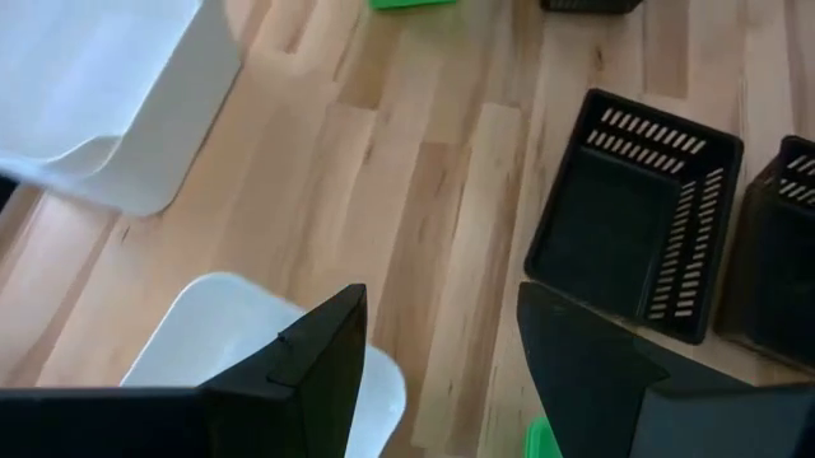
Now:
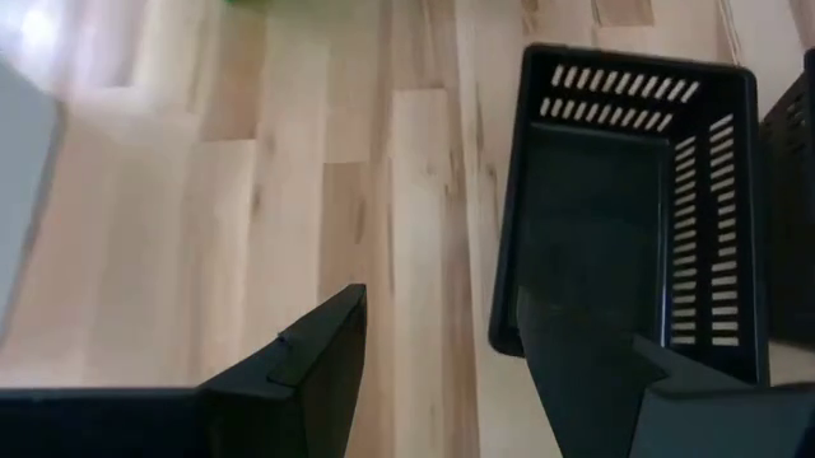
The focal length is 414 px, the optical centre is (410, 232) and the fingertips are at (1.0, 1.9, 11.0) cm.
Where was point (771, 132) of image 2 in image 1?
[753, 192]
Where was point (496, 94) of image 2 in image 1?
[558, 120]
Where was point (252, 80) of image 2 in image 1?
[383, 68]
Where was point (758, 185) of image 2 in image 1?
[728, 217]
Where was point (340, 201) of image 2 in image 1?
[428, 168]
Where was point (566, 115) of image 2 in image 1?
[606, 145]
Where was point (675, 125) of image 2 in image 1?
[685, 170]
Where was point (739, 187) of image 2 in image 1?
[715, 217]
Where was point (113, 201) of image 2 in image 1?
[265, 130]
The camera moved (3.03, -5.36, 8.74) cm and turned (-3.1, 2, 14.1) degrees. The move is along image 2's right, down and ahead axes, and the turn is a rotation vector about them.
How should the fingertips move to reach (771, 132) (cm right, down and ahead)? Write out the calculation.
Match in image 1: (753, 192)
Lens distortion: small
Without the rotation = (753, 192) rotated by (3.1, -2, -14.1) degrees = (711, 91)
Shift in x = 711 - 771 = -60 px
Pixels from centre = 711 - 410 = 301 px
Depth = (focal length · move right - pixels from centre · move ahead) / shift = (414 · 3.03 - 301 · 8.74) / (-60) = (1254.42 - 2630.74) / (-60) = -1376.32 / (-60) = 22.9 cm
Right of the camera ≈ 20.2 cm
Down from the camera ≈ -5.6 cm
Offset = (right, down, depth) - fingertips = (20.2, -5.6, 22.9) - (1.0, 1.9, 11.0) = (19.2, -7.5, 11.9) cm
Between the fingers? no
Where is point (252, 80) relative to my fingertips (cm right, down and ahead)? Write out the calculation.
Match in image 1: (383, 68)
Lens distortion: small
Without the rotation = (383, 68) rotated by (3.1, -2, -14.1) degrees = (325, 55)
Shift in x = 325 - 252 = 73 px
Pixels from centre = 325 - 410 = -85 px
Depth = (focal length · move right - pixels from centre · move ahead) / shift = (414 · 3.03 - (-85) · 8.74) / 73 = (1254.42 - (-742.9)) / 73 = 1997.32 / 73 = 27.4 cm
Right of the camera = (x - centre x) · depth / focal length = (252 - 410) · 27.4 / 414 = -10.5 cm
Down from the camera = (y - centre y) · depth / focal length = (80 - 232) · 27.4 / 414 = -10.1 cm
Offset = (right, down, depth) - fingertips = (-10.5, -10.1, 27.4) - (1.0, 1.9, 11.0) = (-11.5, -12.0, 16.4) cm
Between the fingers? no
